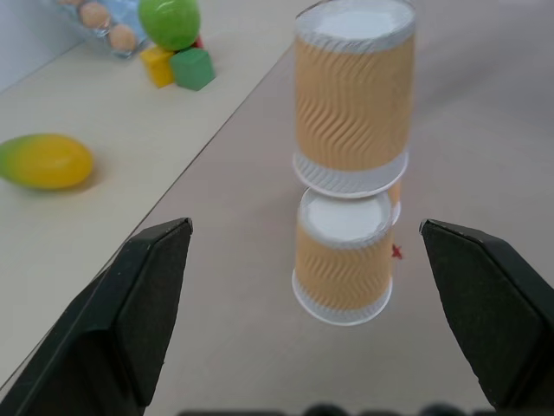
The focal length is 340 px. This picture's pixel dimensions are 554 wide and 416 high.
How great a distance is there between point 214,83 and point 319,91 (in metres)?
0.355

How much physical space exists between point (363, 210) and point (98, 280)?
0.152m

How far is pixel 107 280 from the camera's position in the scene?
0.066 m

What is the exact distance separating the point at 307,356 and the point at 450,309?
0.154 m

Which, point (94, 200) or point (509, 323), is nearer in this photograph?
point (509, 323)

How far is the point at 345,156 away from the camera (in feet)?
0.573

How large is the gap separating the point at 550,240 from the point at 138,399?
29.7 centimetres

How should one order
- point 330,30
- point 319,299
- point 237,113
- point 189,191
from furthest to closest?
point 237,113 → point 189,191 → point 319,299 → point 330,30

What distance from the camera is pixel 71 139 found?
354 mm

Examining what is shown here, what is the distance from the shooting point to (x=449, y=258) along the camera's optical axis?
87 millimetres

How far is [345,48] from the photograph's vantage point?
0.454 feet

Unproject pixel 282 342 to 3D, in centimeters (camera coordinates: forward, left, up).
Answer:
(23.0, -0.5, -9.0)

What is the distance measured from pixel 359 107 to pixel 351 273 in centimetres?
9.3

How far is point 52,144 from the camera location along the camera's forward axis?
0.337m

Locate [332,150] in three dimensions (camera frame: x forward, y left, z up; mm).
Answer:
(175, -29, 30)

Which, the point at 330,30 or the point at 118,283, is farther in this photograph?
the point at 330,30

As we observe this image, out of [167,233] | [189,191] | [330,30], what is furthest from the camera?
[189,191]

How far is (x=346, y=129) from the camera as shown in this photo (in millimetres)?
163

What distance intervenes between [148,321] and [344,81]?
4.85 inches

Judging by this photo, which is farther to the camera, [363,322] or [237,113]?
[237,113]

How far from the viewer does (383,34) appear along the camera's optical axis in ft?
0.446

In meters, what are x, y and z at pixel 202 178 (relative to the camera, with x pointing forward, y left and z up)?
(0.348, 0.073, 0.030)

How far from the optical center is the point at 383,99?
153 millimetres
